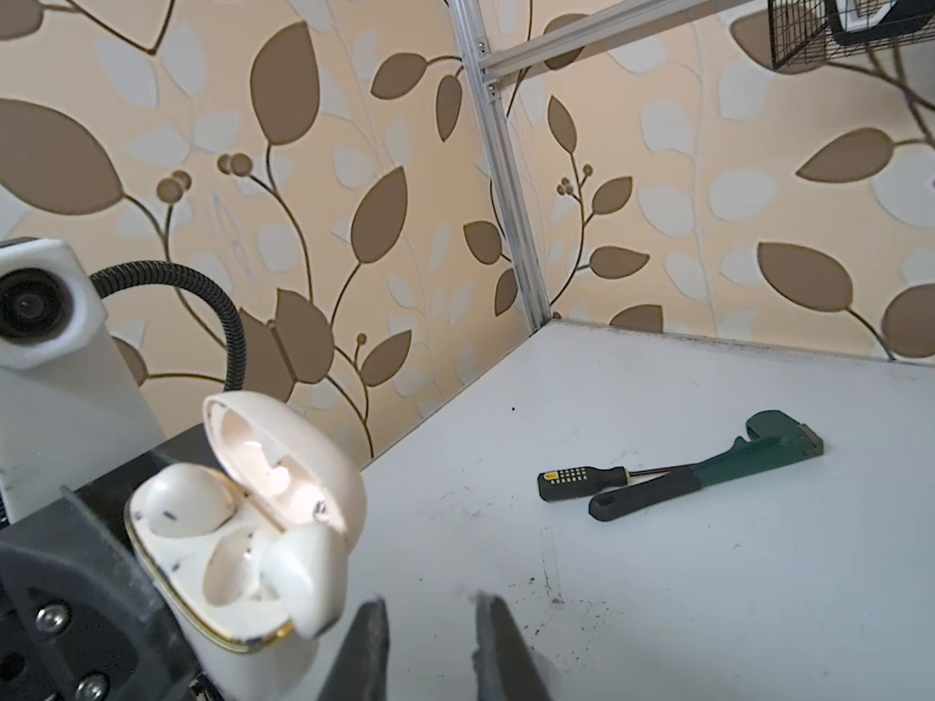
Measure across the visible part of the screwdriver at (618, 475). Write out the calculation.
Actual size ~ 13.8 cm
Edges: (538, 487), (672, 468)
Apparent size = sqrt((672 - 538)**2 + (487 - 468)**2) = 135 px
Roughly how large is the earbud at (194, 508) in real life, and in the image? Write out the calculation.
Actual size ~ 1.8 cm
Edges: (151, 477), (219, 527)
Apparent size = sqrt((219 - 151)**2 + (527 - 477)**2) = 84 px
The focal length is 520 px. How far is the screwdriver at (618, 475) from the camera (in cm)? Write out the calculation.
Distance = focal length * actual size / apparent size = 520 * 13.8 / 135 = 53.2 cm
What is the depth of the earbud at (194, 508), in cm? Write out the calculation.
Distance = focal length * actual size / apparent size = 520 * 1.8 / 84 = 11.1 cm
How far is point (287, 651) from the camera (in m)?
0.102
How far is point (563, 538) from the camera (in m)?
0.510
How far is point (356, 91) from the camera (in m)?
0.740
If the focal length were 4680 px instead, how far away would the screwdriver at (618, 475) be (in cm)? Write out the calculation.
Distance = focal length * actual size / apparent size = 4680 * 13.8 / 135 = 478.4 cm
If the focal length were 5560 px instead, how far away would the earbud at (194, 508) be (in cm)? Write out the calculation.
Distance = focal length * actual size / apparent size = 5560 * 1.8 / 84 = 119.1 cm
